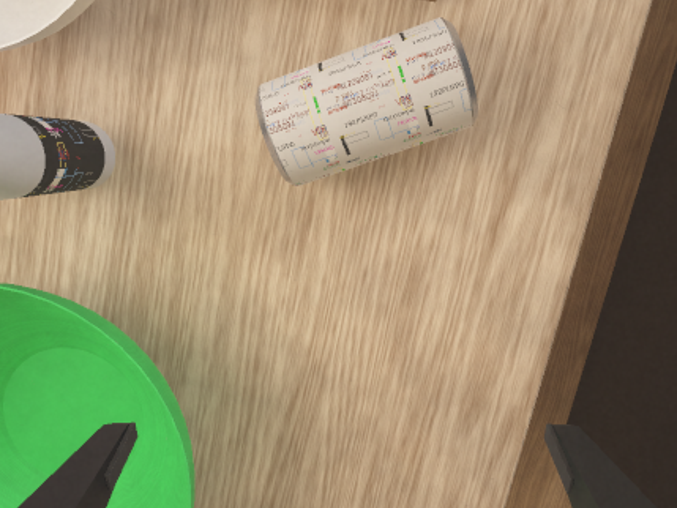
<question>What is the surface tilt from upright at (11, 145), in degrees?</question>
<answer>~21 deg</answer>
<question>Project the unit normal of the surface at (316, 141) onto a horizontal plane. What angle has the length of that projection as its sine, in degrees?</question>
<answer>~22 deg</answer>
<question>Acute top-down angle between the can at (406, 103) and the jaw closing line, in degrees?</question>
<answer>~19 deg</answer>
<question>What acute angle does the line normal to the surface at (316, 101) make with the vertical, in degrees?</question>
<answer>~15 deg</answer>
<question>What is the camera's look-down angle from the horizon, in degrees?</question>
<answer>~78 deg</answer>
